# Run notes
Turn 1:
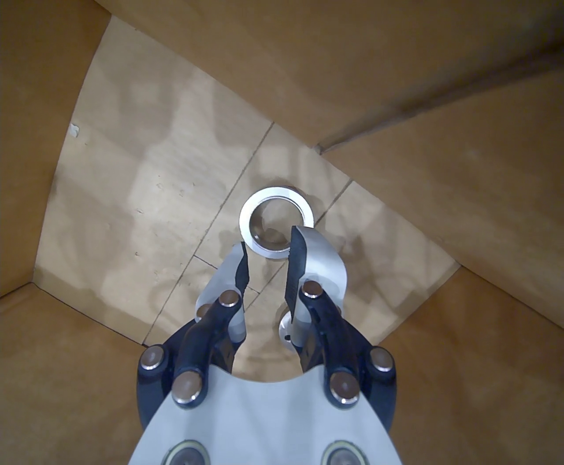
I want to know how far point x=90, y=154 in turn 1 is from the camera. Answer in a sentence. Measured from the camera, point x=90, y=154 in turn 1 is 14.8 cm away.
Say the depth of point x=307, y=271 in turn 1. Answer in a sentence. The image puts point x=307, y=271 in turn 1 at a depth of 9.2 cm.
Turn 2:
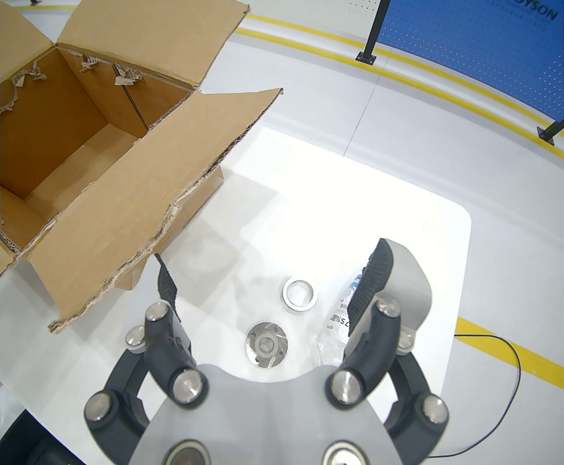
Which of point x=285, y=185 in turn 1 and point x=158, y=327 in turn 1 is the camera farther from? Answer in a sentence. Between point x=285, y=185 in turn 1 and point x=158, y=327 in turn 1, the one lying at greater depth is point x=158, y=327 in turn 1.
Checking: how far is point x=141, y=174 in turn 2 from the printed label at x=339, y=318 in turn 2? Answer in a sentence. The printed label at x=339, y=318 in turn 2 lies at a distance from point x=141, y=174 in turn 2 of about 25.2 cm.
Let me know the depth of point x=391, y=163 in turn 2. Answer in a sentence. The image puts point x=391, y=163 in turn 2 at a depth of 118.7 cm.
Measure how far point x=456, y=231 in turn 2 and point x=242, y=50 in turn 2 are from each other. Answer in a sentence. A string stretched from point x=456, y=231 in turn 2 to point x=242, y=50 in turn 2 would measure 199.8 cm.
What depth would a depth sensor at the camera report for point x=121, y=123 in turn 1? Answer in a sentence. Point x=121, y=123 in turn 1 lies at roughly 14.2 cm from the camera.
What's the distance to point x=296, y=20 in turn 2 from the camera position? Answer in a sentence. The z-distance from the camera to point x=296, y=20 in turn 2 is 161.6 cm.
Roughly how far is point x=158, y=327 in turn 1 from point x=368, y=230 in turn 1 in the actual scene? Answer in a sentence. Point x=368, y=230 in turn 1 lies at a distance from point x=158, y=327 in turn 1 of about 19.7 cm.
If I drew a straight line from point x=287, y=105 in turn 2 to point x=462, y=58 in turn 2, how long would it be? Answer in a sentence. Point x=287, y=105 in turn 2 and point x=462, y=58 in turn 2 sit about 127.6 cm from each other.
